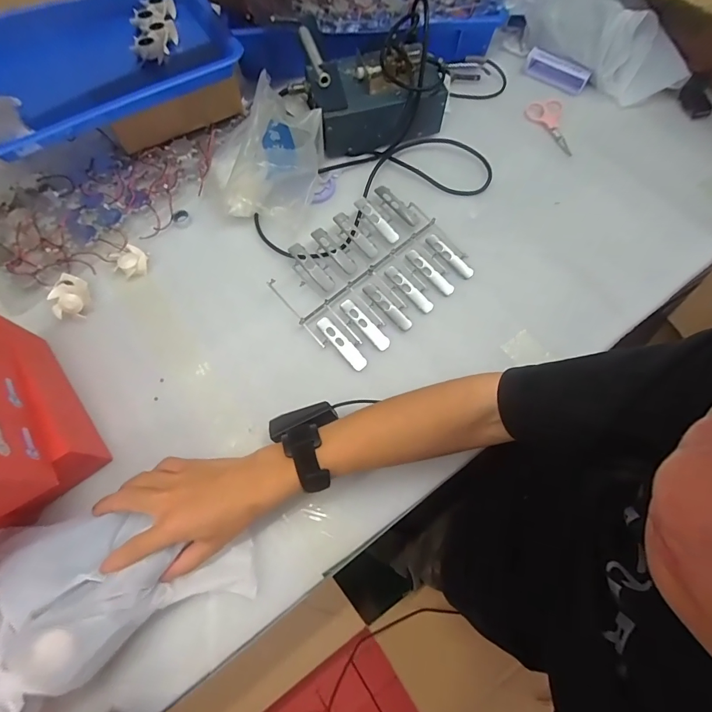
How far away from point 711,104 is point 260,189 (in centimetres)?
72.9

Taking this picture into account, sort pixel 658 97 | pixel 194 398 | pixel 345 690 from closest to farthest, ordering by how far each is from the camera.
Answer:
1. pixel 194 398
2. pixel 658 97
3. pixel 345 690

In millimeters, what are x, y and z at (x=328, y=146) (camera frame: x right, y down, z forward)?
(-39, -302, 563)

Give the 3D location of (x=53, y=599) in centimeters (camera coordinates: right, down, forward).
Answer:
(-25.8, 20.8, 33.4)

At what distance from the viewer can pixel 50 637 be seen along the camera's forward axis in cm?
31.3

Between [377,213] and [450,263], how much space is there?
0.12 meters

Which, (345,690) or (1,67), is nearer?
(1,67)

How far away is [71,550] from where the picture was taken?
35.1 cm

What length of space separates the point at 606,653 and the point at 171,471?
530mm

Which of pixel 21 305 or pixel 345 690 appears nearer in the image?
pixel 21 305

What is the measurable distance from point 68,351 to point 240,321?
20.7cm

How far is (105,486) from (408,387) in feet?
1.11

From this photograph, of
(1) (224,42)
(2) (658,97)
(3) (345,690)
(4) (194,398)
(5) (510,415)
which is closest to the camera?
(5) (510,415)

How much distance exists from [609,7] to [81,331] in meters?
0.91

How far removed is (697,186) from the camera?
596 mm

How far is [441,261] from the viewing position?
516 mm

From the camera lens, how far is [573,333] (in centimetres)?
47.8

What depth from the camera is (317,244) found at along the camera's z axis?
50.8cm

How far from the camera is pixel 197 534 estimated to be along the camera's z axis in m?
0.34

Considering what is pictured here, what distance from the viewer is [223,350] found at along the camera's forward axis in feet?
1.55

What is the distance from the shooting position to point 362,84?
1.774 ft

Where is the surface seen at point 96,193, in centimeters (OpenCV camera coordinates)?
(-34.9, -21.9, 52.6)
